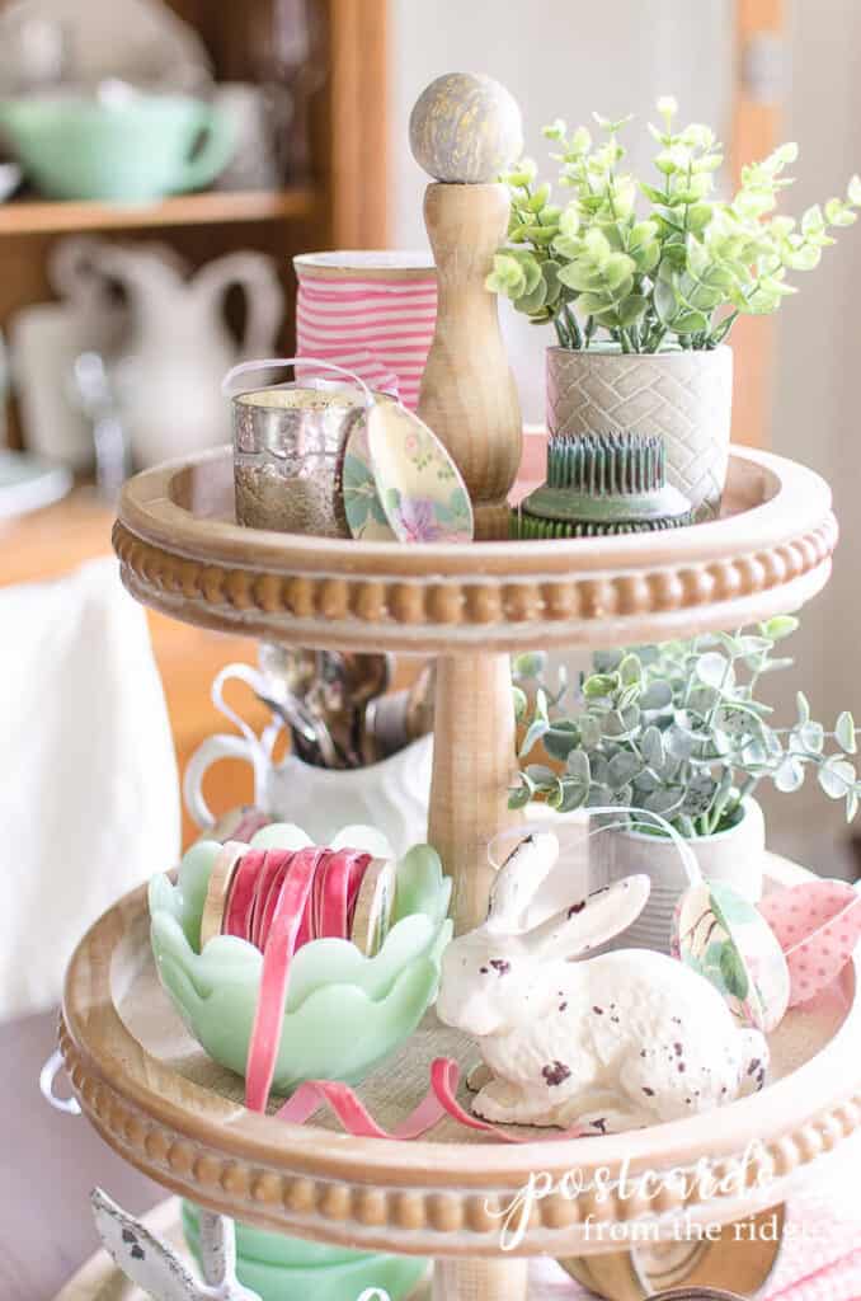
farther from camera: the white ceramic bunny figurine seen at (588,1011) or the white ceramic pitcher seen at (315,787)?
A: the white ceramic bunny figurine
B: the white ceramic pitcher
B

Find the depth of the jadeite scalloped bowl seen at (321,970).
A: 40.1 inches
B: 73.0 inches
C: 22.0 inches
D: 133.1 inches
A

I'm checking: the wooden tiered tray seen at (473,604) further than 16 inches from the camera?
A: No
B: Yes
B

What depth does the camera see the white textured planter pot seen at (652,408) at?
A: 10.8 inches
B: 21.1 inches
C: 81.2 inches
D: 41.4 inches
D

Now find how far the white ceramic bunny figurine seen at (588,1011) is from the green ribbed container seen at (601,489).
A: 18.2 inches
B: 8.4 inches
B

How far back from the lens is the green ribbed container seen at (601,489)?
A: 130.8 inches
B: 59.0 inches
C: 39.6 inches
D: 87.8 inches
C

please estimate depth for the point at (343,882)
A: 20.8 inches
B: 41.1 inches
B

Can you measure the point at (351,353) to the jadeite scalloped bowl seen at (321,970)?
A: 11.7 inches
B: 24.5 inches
A

